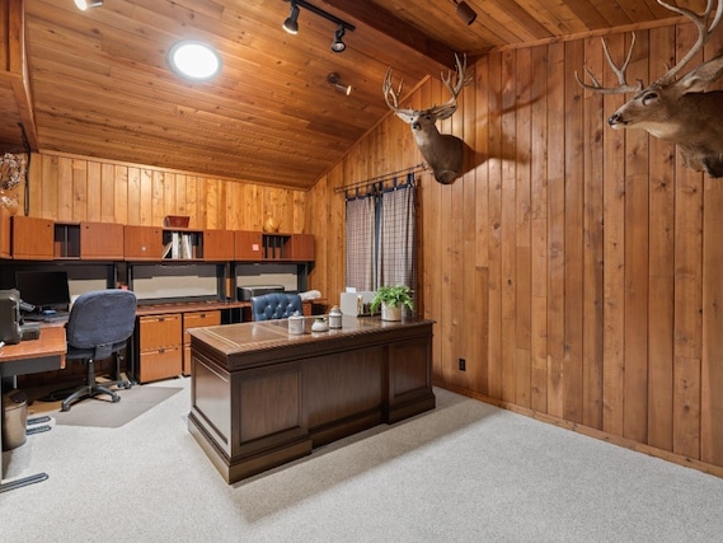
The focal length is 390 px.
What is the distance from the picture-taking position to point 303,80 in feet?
12.6

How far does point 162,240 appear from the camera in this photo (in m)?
4.39

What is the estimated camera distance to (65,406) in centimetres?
327

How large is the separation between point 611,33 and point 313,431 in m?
3.54

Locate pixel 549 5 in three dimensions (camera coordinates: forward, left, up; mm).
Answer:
(2729, -1310, 1853)

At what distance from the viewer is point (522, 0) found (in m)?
2.71

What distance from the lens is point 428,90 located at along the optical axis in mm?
4185

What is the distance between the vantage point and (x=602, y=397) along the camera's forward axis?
9.62ft

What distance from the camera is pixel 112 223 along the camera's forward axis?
13.6 feet

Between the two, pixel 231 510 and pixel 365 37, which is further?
pixel 365 37

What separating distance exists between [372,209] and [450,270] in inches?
51.4

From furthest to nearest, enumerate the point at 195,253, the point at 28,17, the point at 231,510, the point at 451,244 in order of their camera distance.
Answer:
the point at 195,253 → the point at 451,244 → the point at 28,17 → the point at 231,510

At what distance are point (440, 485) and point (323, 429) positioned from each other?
0.86 m

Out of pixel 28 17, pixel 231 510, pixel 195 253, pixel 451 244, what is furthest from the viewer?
pixel 195 253

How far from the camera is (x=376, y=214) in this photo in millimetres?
4669

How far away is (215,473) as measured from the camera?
7.74 feet

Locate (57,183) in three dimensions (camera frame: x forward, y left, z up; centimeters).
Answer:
(397, 318, 92)

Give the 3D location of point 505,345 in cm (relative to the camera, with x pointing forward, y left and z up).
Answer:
(352, -129, -67)

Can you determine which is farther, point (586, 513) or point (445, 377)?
point (445, 377)

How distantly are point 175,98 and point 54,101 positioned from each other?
39.7 inches

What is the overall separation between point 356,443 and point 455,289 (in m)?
1.83

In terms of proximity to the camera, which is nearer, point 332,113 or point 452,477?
point 452,477

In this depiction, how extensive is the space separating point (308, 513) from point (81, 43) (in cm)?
370
